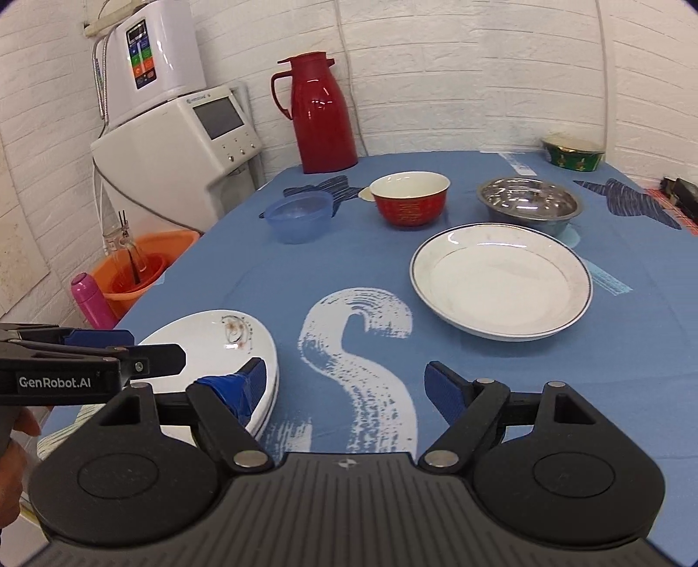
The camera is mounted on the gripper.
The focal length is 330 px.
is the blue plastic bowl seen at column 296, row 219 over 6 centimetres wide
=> yep
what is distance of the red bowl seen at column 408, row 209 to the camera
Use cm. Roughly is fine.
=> In camera coordinates, the red bowl seen at column 408, row 209 has a depth of 39 centimetres.
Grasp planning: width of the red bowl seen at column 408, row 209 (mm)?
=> The breadth of the red bowl seen at column 408, row 209 is about 89 millimetres.
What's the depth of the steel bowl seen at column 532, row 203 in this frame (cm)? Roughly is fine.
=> Along the camera's viewing axis, the steel bowl seen at column 532, row 203 is 38 centimetres out.
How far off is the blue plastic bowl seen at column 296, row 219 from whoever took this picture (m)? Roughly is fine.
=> The blue plastic bowl seen at column 296, row 219 is at a depth of 0.41 metres.
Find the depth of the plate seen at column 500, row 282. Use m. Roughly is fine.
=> Looking through the camera, the plate seen at column 500, row 282 is about 0.30 metres away.
